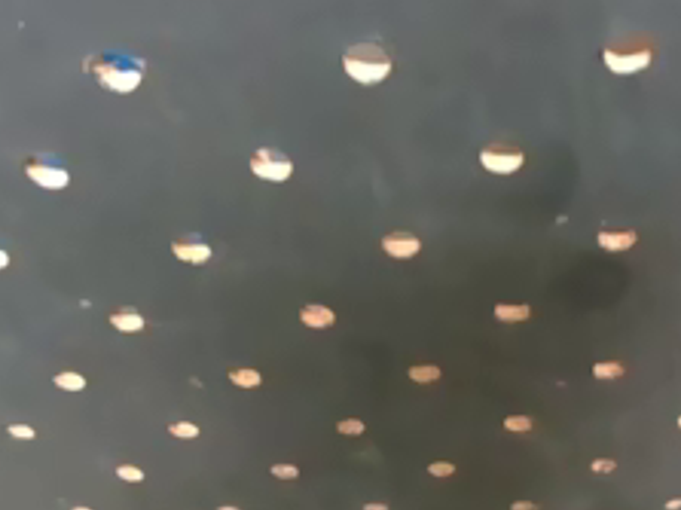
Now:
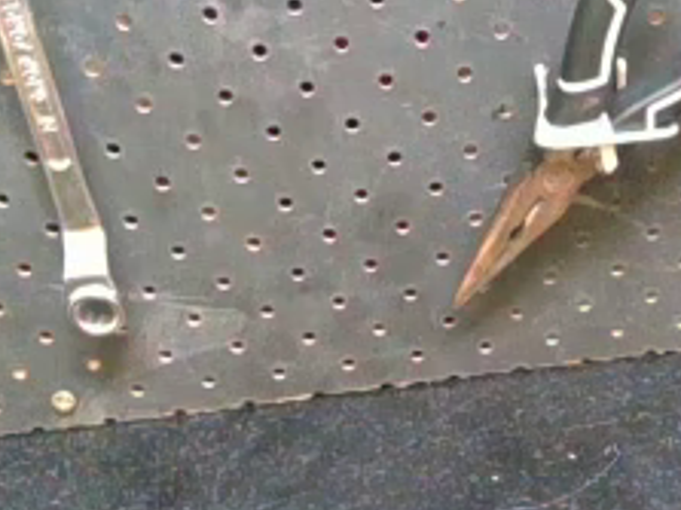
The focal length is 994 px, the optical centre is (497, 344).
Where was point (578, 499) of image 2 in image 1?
out of view
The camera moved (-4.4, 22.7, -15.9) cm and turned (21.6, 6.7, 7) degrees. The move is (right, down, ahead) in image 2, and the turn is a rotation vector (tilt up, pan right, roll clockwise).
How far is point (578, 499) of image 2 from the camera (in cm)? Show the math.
In image 1: out of view, so can't triangulate
Estimated depth: about 32.4 cm
